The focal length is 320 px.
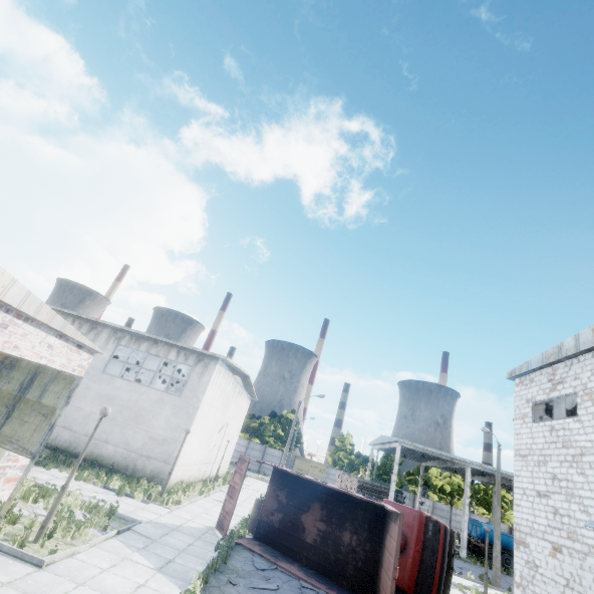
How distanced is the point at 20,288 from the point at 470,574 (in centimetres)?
2848

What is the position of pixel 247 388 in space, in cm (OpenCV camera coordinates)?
(-505, 940, 3233)

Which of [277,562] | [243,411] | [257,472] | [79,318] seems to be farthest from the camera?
[257,472]

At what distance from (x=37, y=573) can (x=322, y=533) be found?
951cm

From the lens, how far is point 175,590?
7.93 meters

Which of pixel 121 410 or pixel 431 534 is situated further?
pixel 121 410

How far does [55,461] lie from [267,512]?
1057 centimetres

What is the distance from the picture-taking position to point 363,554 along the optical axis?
11.7 m

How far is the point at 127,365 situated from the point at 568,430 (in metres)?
39.5

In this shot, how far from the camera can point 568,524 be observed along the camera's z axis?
12.1 metres

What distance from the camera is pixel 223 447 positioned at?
2862 centimetres

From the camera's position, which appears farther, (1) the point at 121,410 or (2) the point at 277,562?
(1) the point at 121,410

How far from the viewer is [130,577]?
25.8 ft

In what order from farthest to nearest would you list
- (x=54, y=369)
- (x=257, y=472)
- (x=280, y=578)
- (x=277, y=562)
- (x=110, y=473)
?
(x=257, y=472)
(x=110, y=473)
(x=277, y=562)
(x=280, y=578)
(x=54, y=369)

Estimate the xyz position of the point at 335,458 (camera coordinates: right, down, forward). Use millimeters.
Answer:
(8264, 34871, 68259)

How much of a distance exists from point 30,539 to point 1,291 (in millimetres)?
6406

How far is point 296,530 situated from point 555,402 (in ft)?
49.5

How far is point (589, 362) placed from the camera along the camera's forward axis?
13240 mm

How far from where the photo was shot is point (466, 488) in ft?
102

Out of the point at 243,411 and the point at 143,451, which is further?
the point at 243,411

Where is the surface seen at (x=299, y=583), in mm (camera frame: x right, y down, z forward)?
(79, 9934, 10875)

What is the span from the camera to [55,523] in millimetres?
8536

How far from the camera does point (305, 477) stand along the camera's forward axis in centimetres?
1282
